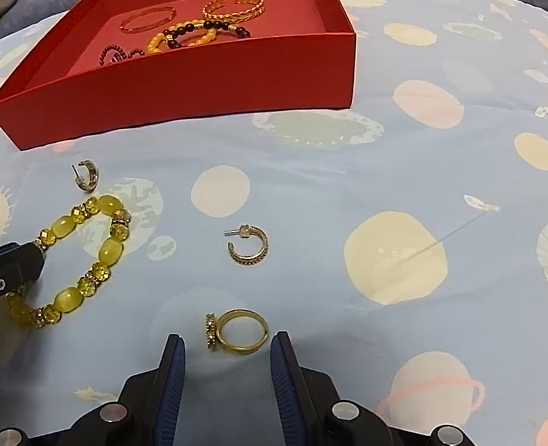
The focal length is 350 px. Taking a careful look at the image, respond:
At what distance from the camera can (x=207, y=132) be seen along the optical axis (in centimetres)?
19.9

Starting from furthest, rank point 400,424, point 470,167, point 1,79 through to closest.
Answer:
point 1,79 → point 470,167 → point 400,424

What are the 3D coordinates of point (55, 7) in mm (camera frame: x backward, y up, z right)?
(-724, 641, -583)

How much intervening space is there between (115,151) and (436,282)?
189mm

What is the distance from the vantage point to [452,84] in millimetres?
217

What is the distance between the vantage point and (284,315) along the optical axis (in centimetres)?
13.6

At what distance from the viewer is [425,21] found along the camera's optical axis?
0.278 m

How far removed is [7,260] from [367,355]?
161mm

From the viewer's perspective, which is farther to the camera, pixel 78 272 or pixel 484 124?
pixel 484 124

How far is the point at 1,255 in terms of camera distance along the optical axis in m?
0.126

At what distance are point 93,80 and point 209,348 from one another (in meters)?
0.162

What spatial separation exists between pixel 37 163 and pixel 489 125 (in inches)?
11.95

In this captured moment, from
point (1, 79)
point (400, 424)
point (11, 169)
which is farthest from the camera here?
point (1, 79)

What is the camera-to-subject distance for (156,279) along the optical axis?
14.9cm

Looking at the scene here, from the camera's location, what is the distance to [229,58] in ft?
0.564

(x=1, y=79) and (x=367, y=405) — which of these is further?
(x=1, y=79)

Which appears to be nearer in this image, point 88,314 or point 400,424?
point 400,424

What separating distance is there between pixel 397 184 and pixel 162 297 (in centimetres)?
12.4

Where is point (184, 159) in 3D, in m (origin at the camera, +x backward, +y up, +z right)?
(-0.188, 0.035, -0.049)

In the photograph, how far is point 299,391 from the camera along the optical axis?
0.085 metres

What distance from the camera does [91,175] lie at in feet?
0.611

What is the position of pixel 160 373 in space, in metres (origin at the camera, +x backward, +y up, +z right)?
(-0.090, -0.043, -0.032)

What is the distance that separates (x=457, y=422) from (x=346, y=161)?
13.2 cm
